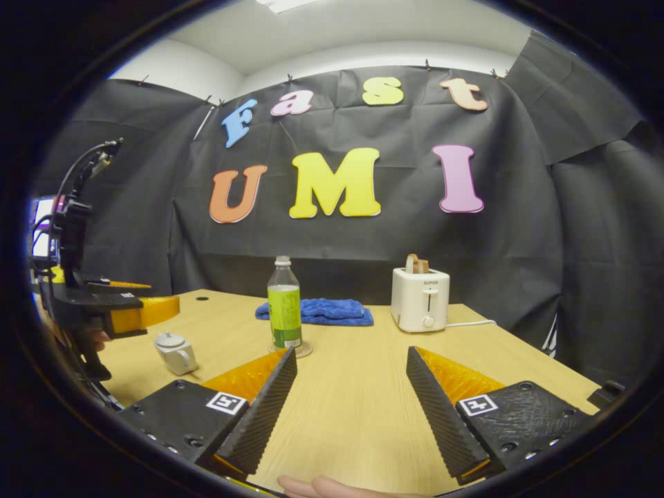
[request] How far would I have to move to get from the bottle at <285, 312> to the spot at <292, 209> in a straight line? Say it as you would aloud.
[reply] Five hundred ninety-five millimetres.
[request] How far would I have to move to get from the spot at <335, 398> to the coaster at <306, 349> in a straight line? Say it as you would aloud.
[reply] One hundred eighty-three millimetres.
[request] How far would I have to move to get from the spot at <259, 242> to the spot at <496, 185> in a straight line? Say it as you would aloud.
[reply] Nine hundred eighty-seven millimetres.
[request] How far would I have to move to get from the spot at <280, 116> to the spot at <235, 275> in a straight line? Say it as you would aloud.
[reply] Nine hundred forty-three millimetres.
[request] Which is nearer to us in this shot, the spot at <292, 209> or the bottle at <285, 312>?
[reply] The bottle at <285, 312>.
